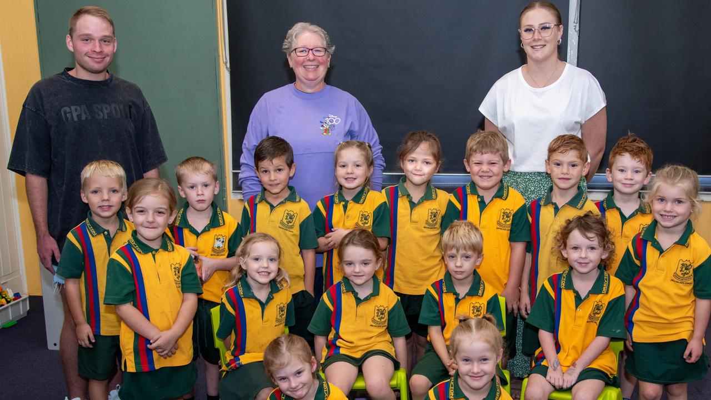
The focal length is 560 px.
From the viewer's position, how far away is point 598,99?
277 centimetres

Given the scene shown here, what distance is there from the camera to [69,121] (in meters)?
2.61

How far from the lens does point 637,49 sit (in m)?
3.57

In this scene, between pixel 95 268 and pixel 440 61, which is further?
pixel 440 61

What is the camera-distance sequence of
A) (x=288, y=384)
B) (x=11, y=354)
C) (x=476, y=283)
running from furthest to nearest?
1. (x=11, y=354)
2. (x=476, y=283)
3. (x=288, y=384)

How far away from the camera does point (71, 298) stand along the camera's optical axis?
239cm

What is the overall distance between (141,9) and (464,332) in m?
3.02

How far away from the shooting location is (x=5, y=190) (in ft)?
13.3

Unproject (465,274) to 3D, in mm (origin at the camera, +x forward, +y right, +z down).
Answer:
(2393, 465, 317)

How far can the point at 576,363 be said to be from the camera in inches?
89.2

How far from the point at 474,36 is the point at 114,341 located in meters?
2.74

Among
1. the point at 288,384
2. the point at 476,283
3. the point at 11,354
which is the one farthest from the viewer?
the point at 11,354

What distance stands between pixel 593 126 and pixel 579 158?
1.23ft

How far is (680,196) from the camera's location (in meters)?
2.32

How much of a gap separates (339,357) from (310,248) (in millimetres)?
569

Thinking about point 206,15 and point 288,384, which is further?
point 206,15

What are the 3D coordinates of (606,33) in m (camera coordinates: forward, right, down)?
(3.56, 1.58, -1.05)

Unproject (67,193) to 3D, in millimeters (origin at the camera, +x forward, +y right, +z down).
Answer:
(2646, -1350, -30)

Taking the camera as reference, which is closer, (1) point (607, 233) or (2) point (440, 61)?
(1) point (607, 233)

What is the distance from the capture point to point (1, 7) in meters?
3.92

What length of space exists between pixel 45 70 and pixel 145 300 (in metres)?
2.33

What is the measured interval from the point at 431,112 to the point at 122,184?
2.08 metres

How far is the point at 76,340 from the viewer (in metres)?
2.65
